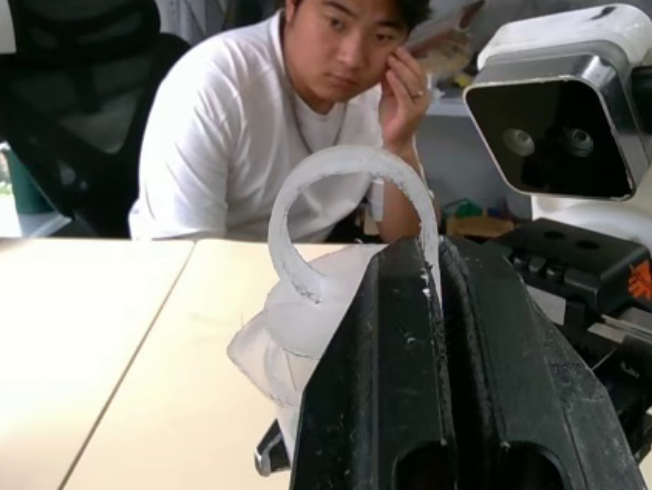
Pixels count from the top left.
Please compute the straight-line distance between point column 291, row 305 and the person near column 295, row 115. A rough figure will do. 84 cm.
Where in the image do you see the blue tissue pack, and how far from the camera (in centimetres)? Not found.
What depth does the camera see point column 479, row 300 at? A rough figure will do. 8 cm.
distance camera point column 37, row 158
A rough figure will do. 113 cm.
